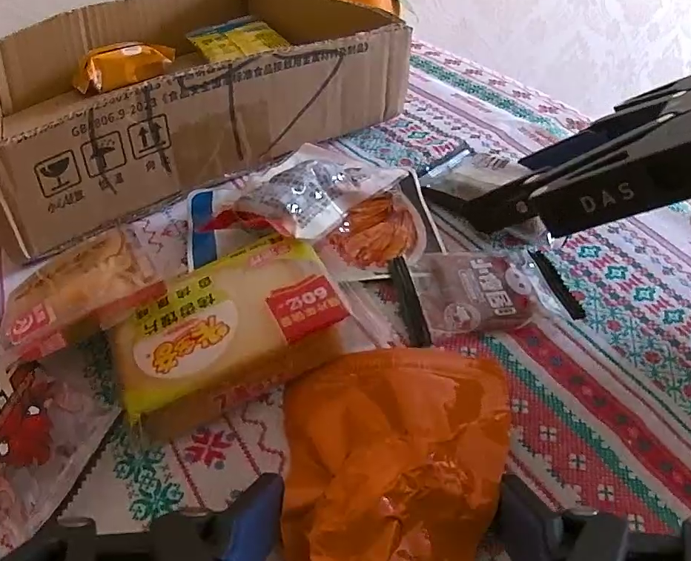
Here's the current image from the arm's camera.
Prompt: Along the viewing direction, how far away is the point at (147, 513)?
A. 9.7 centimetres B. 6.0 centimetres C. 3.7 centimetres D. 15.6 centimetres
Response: D

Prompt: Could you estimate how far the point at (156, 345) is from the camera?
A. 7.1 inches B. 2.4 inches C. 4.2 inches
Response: A

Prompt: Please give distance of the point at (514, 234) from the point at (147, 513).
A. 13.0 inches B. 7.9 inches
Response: B

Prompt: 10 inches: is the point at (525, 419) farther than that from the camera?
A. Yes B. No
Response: B

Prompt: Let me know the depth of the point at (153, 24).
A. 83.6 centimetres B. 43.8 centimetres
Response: B

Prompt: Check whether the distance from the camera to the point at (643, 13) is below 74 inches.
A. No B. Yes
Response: B

